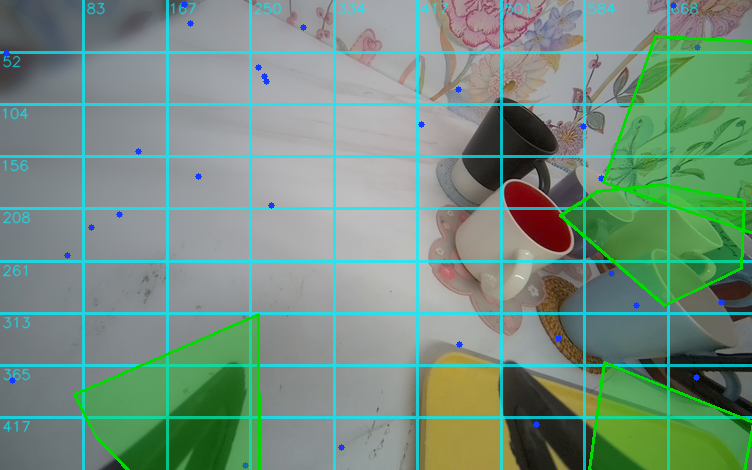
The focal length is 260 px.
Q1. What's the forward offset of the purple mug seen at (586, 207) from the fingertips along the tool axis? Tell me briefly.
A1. Roughly 23cm.

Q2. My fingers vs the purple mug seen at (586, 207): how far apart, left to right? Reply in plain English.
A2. Roughly 26cm to the right for the purple mug seen at (586, 207).

